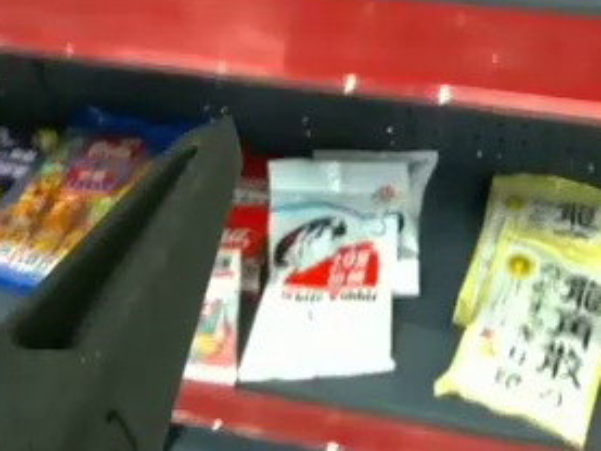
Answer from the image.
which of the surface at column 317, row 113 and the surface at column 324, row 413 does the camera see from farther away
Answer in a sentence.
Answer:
I'd go with the surface at column 317, row 113.
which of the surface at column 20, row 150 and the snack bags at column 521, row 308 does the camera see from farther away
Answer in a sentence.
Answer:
I'd go with the surface at column 20, row 150.
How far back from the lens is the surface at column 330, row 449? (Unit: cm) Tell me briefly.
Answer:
Roughly 67.7 centimetres.
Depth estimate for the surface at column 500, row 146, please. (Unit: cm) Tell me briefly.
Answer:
Close to 75.1 centimetres.
